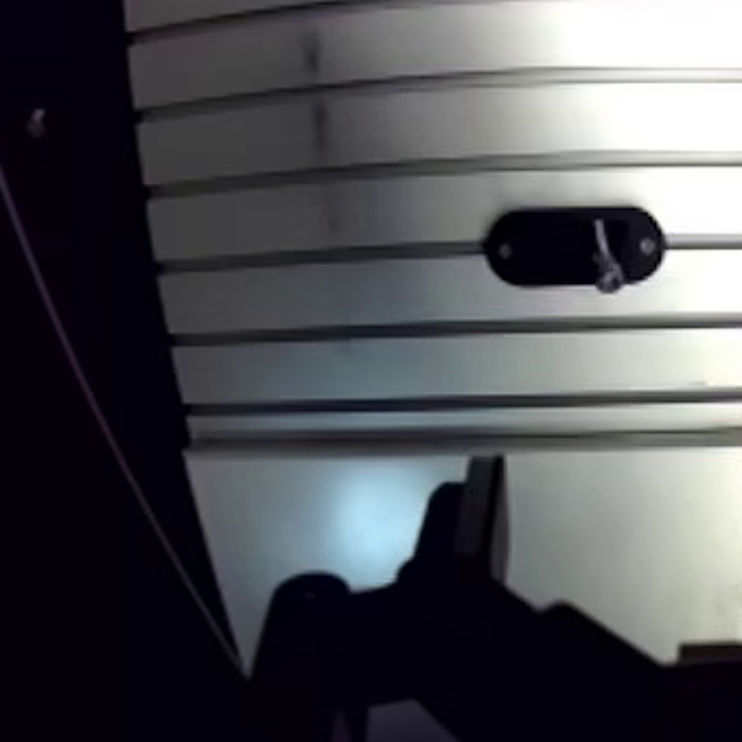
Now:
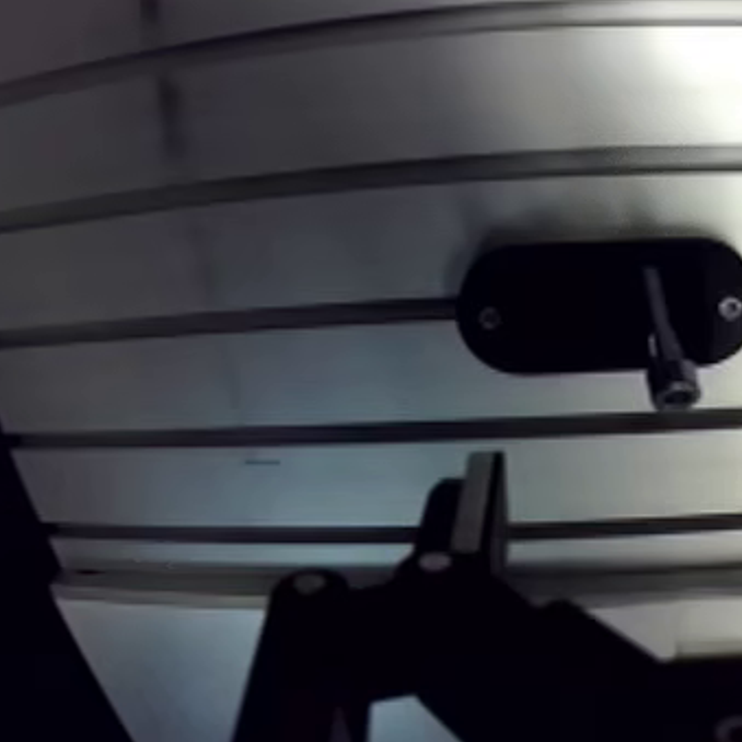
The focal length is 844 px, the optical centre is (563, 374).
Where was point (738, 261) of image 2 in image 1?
[651, 220]
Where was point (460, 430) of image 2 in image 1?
[484, 328]
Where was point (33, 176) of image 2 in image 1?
[222, 157]
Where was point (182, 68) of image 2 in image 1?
[329, 97]
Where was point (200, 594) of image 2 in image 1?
[296, 451]
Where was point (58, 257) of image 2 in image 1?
[231, 210]
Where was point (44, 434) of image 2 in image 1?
[197, 334]
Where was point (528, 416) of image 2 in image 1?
[527, 318]
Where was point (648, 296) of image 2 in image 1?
[598, 235]
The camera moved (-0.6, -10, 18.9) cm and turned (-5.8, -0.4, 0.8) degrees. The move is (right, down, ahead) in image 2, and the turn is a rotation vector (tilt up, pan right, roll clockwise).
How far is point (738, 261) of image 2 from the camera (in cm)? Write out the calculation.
In image 1: (651, 220)
Lens distortion: small
With the camera's turn undone = (651, 220) rotated by (5.8, 0.4, -0.8) degrees = (656, 128)
Disparity in y = 128 - 261 = -133 px
Pixels from centre = 128 - 374 = -246 px
Depth = (focal length · move down - pixels from centre · move ahead) / disparity = (844 · (-10) - (-246) · 18.9) / (-133) = (-8440 - (-4649.4)) / (-133) = -3790.6 / (-133) = 28.5 cm
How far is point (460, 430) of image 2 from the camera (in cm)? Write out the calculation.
In image 1: (484, 328)
Lens distortion: small
With the camera's turn undone = (484, 328) rotated by (5.8, 0.4, -0.8) degrees = (488, 243)
Disparity in y = 243 - 430 = -187 px
Pixels from centre = 243 - 374 = -131 px
Depth = (focal length · move down - pixels from centre · move ahead) / disparity = (844 · (-10) - (-131) · 18.9) / (-187) = (-8440 - (-2475.9)) / (-187) = -5964.1 / (-187) = 31.9 cm
